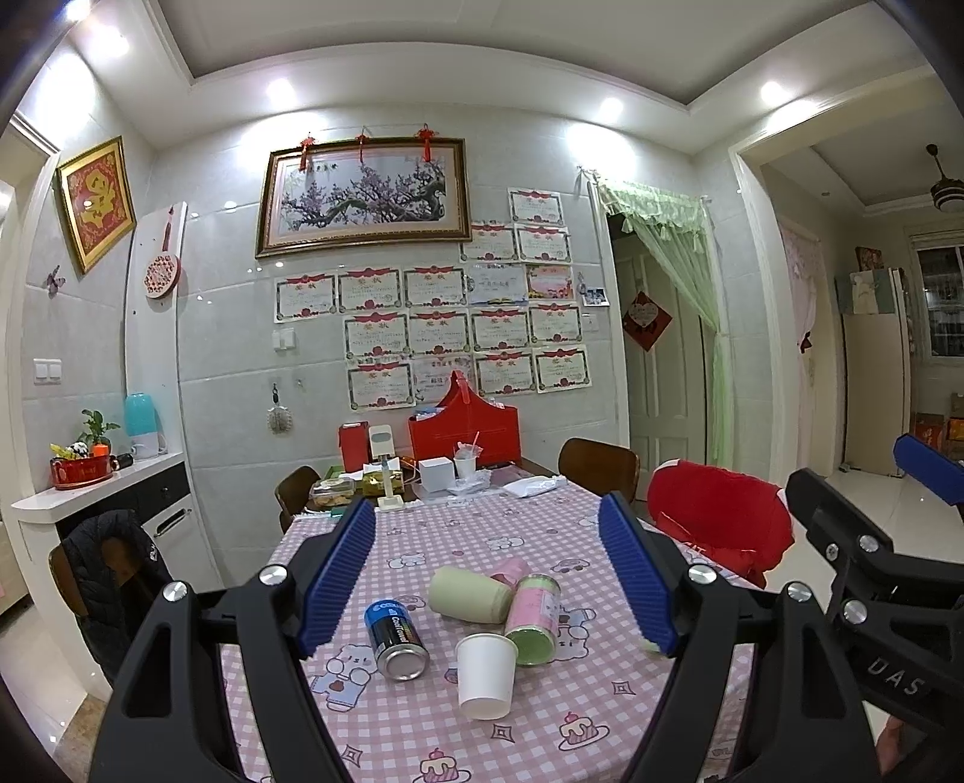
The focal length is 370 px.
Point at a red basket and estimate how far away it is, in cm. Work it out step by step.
Location: (467, 414)
Edges: (408, 424), (517, 414)
Apparent size = sqrt((517 - 408)**2 + (424 - 414)**2) = 109 px
Physical size ~ 41.8 cm
Depth = focal length * physical size / apparent size = 370 * 41.8 / 109 = 141.9 cm
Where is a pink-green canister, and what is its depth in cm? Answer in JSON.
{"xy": [534, 612], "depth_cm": 40.8}
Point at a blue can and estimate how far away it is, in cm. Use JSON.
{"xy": [399, 651], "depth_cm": 35.5}
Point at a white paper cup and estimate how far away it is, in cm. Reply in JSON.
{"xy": [487, 656], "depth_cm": 33.9}
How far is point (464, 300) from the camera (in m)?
1.593
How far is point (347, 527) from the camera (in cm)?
9.6
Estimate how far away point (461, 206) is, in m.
1.550
